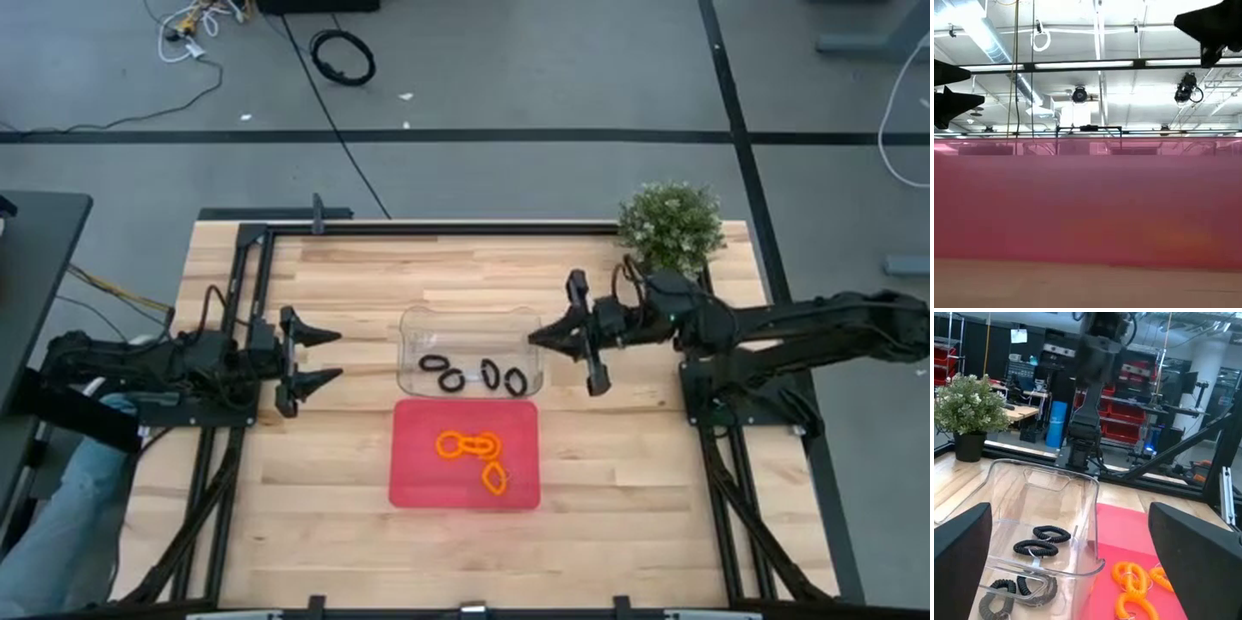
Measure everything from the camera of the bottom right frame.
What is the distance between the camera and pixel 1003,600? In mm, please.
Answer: 308 mm
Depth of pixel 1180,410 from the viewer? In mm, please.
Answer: 3799 mm
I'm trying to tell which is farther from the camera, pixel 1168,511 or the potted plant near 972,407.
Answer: the potted plant near 972,407
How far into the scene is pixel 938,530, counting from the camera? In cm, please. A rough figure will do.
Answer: 7 cm
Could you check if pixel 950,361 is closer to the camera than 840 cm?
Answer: yes
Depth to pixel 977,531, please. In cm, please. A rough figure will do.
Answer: 8 cm
